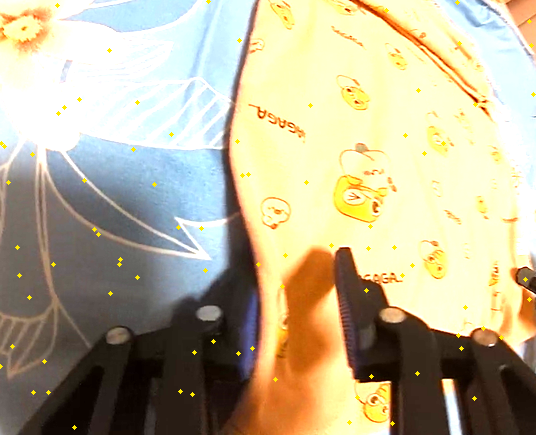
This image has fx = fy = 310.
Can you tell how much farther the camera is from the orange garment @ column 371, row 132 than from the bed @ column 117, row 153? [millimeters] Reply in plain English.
The orange garment @ column 371, row 132 is 71 mm farther back.
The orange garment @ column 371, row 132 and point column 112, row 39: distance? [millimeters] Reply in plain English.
Just about 148 mm.
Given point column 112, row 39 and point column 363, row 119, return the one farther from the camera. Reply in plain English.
Point column 363, row 119 lies farther out.
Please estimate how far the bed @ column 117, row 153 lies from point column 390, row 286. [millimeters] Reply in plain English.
Somewhere around 136 mm.
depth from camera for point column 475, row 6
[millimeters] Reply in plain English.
Close to 409 mm.
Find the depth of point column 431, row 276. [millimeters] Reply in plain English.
Estimated at 161 mm.
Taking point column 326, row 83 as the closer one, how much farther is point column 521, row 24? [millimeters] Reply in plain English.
Roughly 797 mm farther from the camera.
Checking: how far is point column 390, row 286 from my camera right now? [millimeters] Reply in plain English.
Somewhere near 144 mm.
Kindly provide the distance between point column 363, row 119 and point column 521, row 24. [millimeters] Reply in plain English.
Roughly 1767 mm in a straight line.
